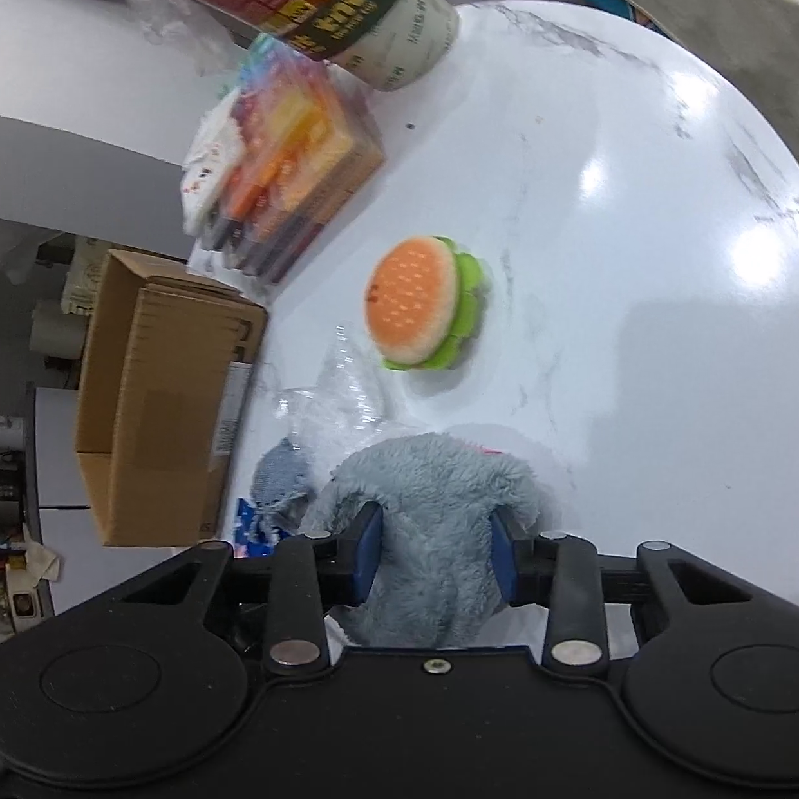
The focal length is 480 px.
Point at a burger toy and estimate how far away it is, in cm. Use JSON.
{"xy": [422, 303], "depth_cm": 20.1}
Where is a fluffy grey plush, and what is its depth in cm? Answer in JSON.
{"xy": [436, 486], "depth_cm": 14.0}
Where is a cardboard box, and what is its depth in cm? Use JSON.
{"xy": [174, 338], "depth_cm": 27.4}
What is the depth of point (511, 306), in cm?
21.1
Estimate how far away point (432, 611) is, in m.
0.134
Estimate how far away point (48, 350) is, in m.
1.472
